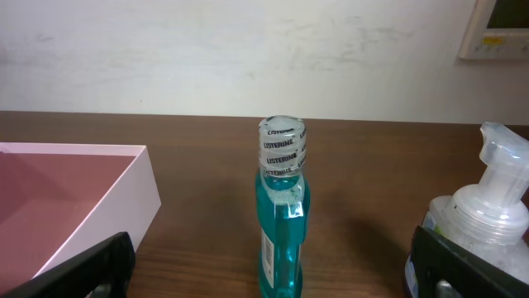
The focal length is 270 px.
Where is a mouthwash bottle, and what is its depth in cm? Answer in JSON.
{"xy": [281, 216], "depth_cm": 17.1}
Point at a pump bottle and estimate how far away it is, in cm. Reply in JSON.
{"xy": [479, 223], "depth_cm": 17.4}
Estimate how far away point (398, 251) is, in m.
0.298
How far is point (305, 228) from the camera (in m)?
0.185
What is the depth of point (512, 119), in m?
0.576
